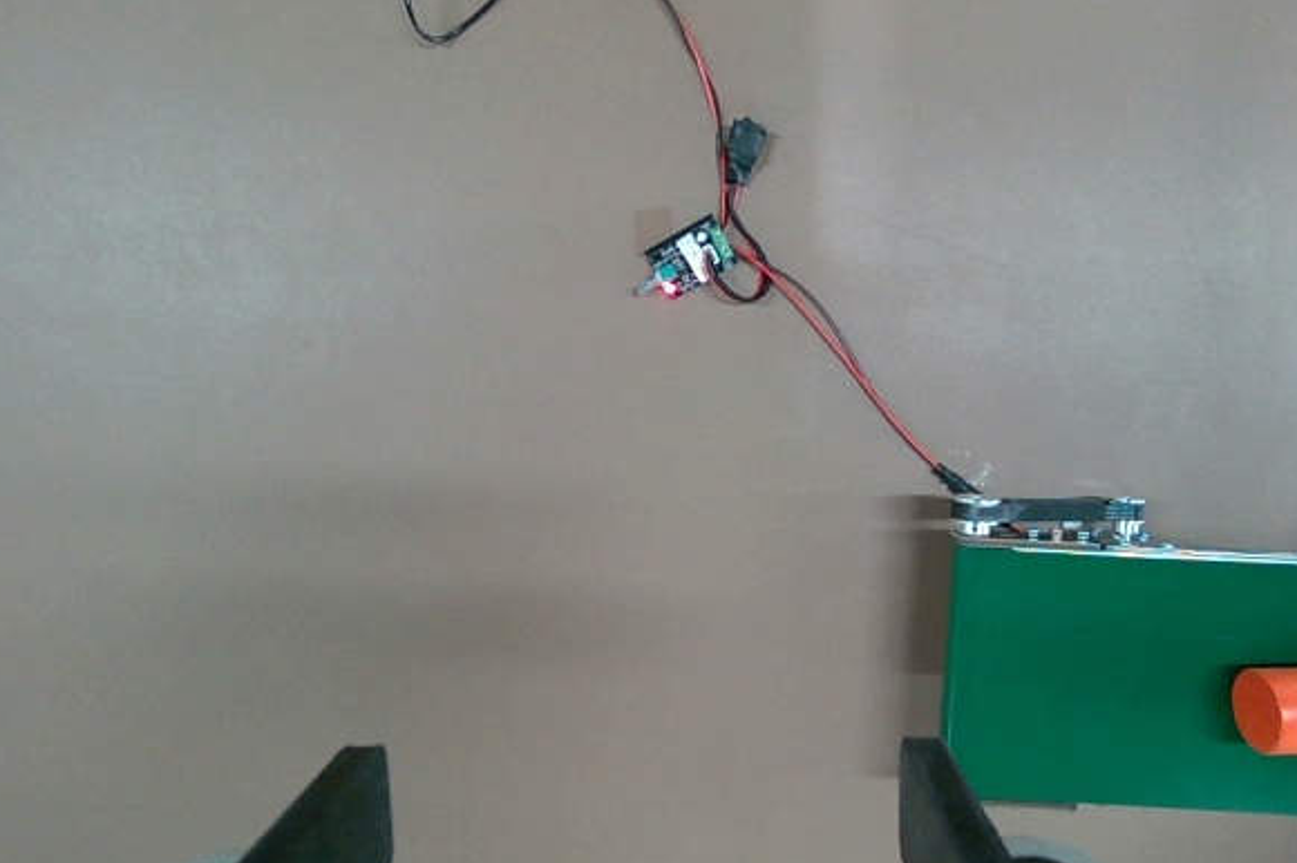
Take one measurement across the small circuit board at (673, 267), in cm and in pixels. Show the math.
Physical size ≈ 6.2 cm
Edges: (638, 287), (725, 240)
Size in pixels = √((725 − 638)² + (287 − 240)²) = 99 px
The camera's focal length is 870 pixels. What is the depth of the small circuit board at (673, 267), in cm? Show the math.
Distance = focal length × physical size ÷ size in pixels = 870 × 6.2 ÷ 99 = 54.5 cm
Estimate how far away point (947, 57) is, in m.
0.535
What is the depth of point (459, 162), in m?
0.548
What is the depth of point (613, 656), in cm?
57.0
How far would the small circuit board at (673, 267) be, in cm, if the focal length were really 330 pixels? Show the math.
Distance = focal length × physical size ÷ size in pixels = 330 × 6.2 ÷ 99 = 20.7 cm
